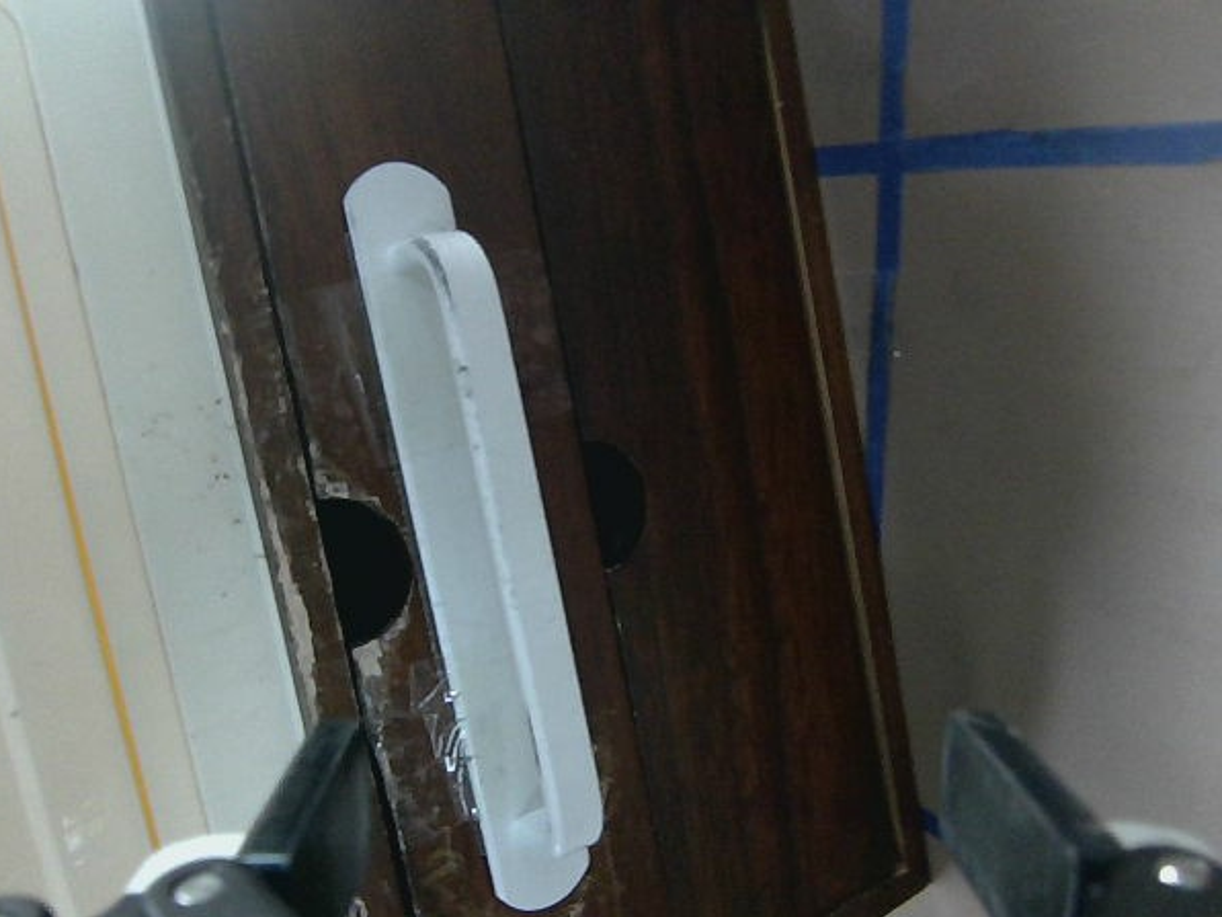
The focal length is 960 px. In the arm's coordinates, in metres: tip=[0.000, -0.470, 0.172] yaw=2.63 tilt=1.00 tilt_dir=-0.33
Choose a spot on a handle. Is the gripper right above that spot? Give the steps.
Handle: at (425, 271)
Spot straight below the gripper: (1214, 499)
Gap right in the picture: about -0.118 m
Gap up in the picture: about 0.060 m
Picture right, in the arm's axes = (cos(yaw), sin(yaw)) = (cos(2.63), sin(2.63)) = (-0.872, 0.490)
Picture up, in the arm's axes = (-sin(yaw), cos(yaw)) = (-0.490, -0.872)
Move = gap right * picture right + gap up * picture up = -0.118 * (-0.872, 0.490) + 0.060 * (-0.490, -0.872) = (0.073, -0.110) m
Target = tip + move = (0.000, -0.470) + (0.073, -0.110) = (0.073, -0.580) m
Length of the move = sqrt(0.073^2 + (-0.110)^2) = 0.132 m
Lined up (within 0.02 m)? 0.132 >= 0.02, so no
